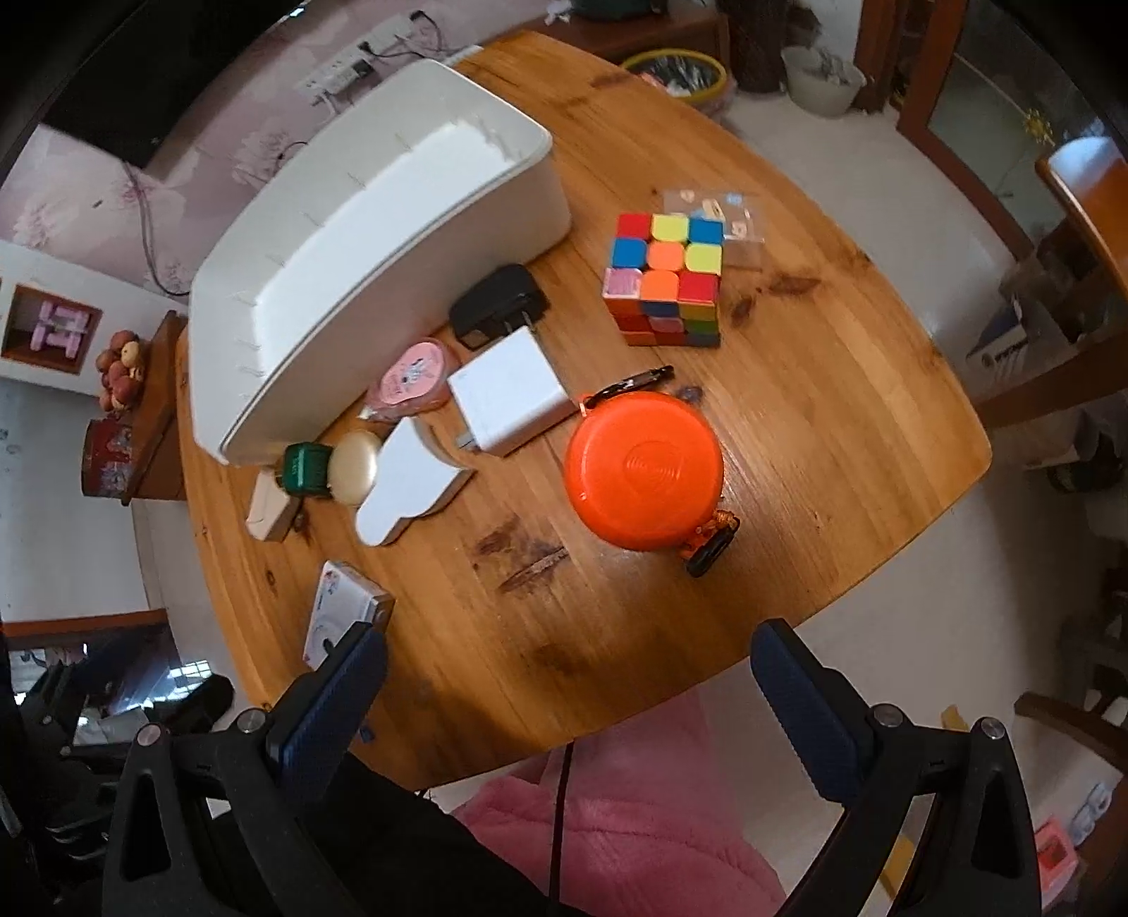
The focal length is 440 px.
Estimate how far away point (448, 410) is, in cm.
26.6
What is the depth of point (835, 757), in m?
0.062
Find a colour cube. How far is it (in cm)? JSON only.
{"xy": [667, 279], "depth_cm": 18.0}
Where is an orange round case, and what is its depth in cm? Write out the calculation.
Pixel: (646, 470)
Endpoints: (562, 471), (724, 471)
Apparent size = 724 − 562 = 162 px
True size ≈ 7.5 cm
Depth = focal length × true size / apparent size = 440 × 7.5 / 162 = 20.4 cm
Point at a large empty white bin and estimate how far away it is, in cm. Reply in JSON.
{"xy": [367, 233], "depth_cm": 30.0}
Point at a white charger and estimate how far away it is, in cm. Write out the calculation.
Pixel: (512, 399)
Endpoints: (464, 421), (552, 368)
Apparent size = √((552 − 464)² + (421 − 368)²) = 103 px
True size ≈ 5.5 cm
Depth = focal length × true size / apparent size = 440 × 5.5 / 103 = 23.5 cm
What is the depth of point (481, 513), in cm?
25.6
